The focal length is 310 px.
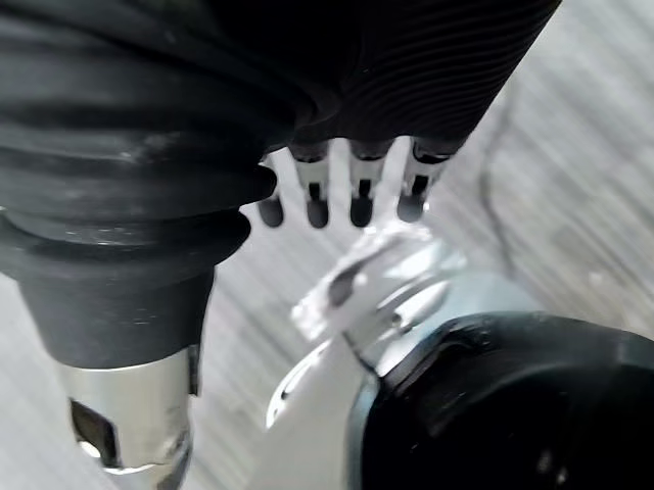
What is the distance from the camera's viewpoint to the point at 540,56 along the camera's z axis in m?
0.512

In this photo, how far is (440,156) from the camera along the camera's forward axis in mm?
136

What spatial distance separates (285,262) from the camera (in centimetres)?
57.7

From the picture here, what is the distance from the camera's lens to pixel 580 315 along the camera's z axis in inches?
20.78

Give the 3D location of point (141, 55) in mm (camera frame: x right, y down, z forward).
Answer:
(-21, -24, 36)

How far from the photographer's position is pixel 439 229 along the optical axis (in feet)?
1.783

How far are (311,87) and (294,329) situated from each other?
0.556 metres

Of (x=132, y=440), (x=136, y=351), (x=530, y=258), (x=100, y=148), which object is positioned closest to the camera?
(x=100, y=148)

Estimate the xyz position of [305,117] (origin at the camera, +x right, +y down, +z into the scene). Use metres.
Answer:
(-0.003, -0.028, 0.061)

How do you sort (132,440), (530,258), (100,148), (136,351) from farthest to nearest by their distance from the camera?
(530,258), (132,440), (136,351), (100,148)

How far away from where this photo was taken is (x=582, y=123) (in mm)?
512

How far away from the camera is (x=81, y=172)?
0.043 m

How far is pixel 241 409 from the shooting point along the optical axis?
59.4cm

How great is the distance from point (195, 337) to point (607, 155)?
70.2 centimetres

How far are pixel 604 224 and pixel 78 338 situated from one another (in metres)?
0.706

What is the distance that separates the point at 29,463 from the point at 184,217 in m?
0.930

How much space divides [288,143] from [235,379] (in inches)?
23.53

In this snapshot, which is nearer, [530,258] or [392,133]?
[392,133]

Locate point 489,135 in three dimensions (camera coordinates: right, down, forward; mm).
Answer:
(297, -212, 528)

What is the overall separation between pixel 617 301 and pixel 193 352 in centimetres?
70.2

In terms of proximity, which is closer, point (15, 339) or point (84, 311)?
point (84, 311)

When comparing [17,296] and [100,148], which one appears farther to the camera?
[17,296]

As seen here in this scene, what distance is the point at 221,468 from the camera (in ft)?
1.970
